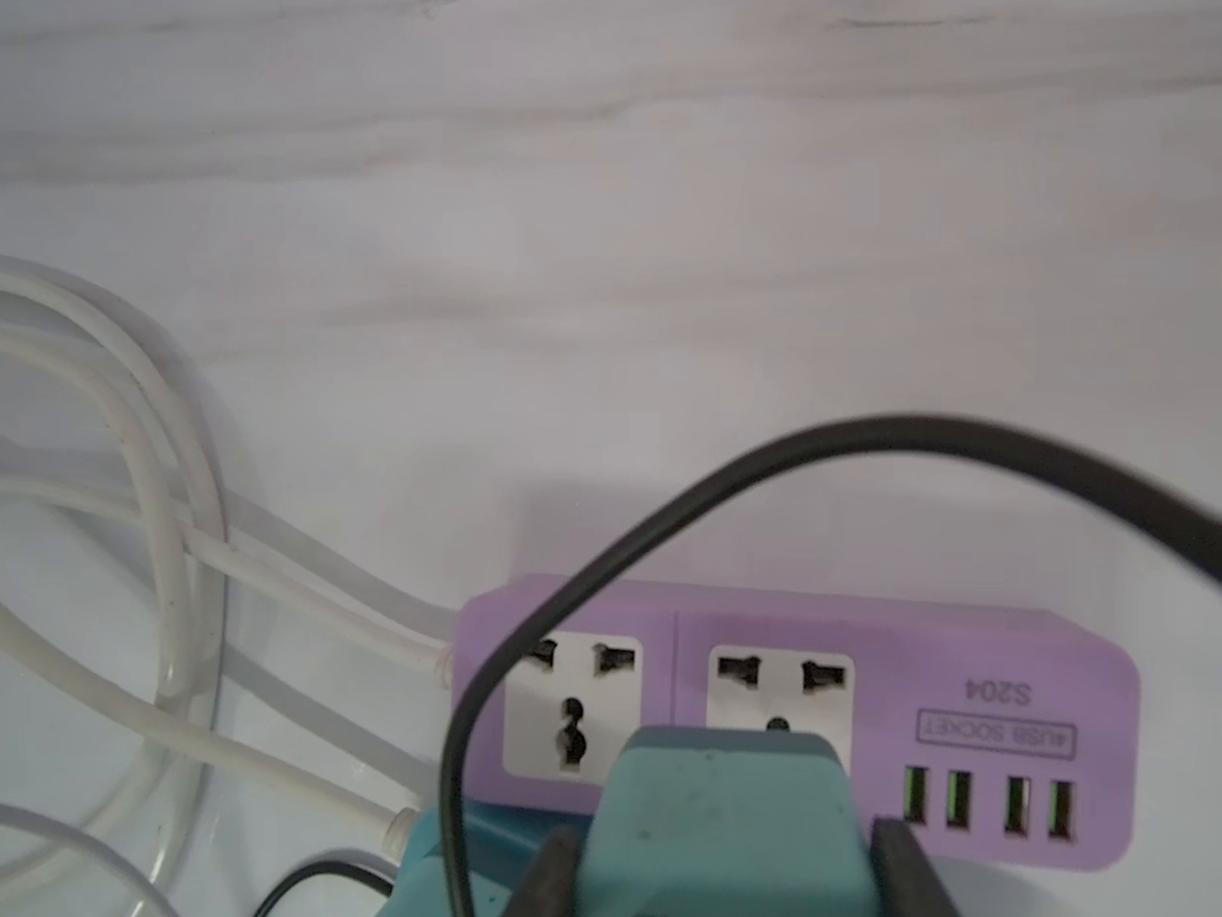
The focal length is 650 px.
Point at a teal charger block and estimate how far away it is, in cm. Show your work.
Location: (726, 848)
Edges: (577, 888), (878, 907)
Apparent size = sqrt((878 - 577)**2 + (907 - 888)**2) = 302 px
Real size ~ 3.8 cm
Depth = focal length * real size / apparent size = 650 * 3.8 / 302 = 8.2 cm
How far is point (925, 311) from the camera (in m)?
0.172
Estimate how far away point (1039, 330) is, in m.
0.169
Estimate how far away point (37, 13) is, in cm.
20.3
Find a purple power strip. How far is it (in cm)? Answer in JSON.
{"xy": [992, 693], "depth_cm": 14.4}
